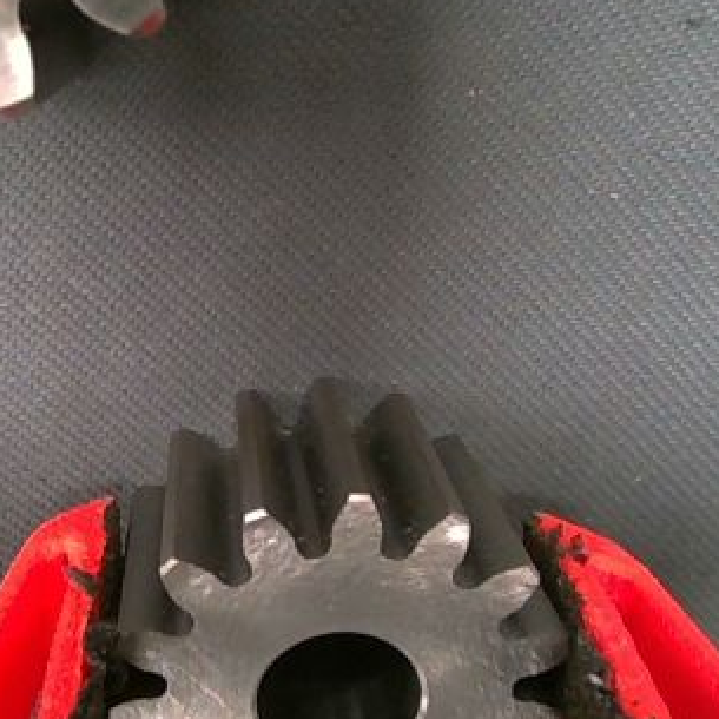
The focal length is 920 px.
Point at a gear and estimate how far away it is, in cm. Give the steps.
Location: (338, 607)
Opposite edges: (121, 609), (564, 648)
Size in pixels = sqrt((564 - 121)**2 + (648 - 609)**2) = 445 px
Physical size ~ 3.8 cm
Depth = focal length * physical size / size in pixels = 920 * 3.8 / 445 = 7.9 cm
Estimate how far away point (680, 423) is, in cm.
10.3
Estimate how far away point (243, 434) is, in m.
0.09
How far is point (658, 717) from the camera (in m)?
0.07
